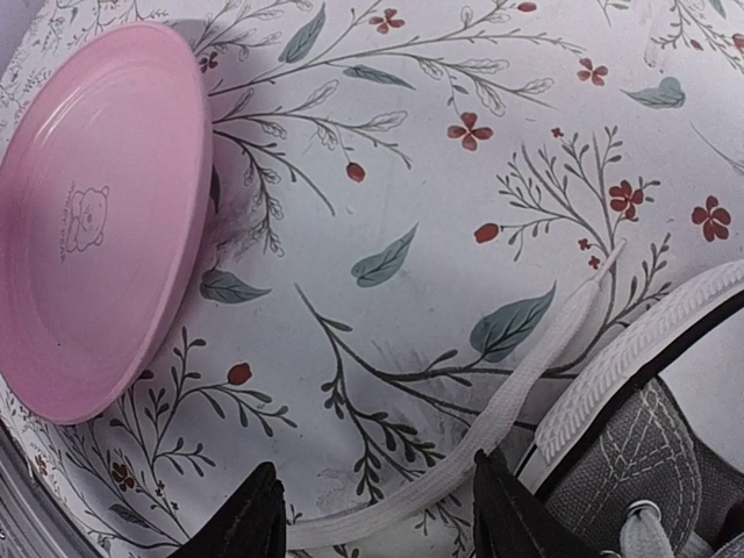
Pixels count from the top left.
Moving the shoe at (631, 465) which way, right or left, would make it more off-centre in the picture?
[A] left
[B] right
B
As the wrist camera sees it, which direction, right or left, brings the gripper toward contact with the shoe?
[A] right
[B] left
A
